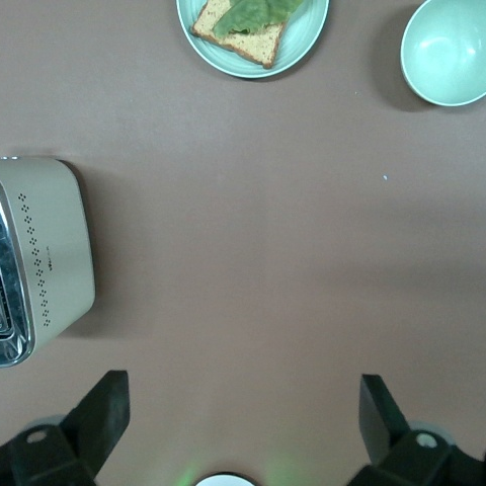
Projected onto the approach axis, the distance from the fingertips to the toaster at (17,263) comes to 280 millimetres.
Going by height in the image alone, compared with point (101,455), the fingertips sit higher.
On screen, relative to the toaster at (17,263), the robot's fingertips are lower.
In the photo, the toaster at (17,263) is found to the left of the gripper.
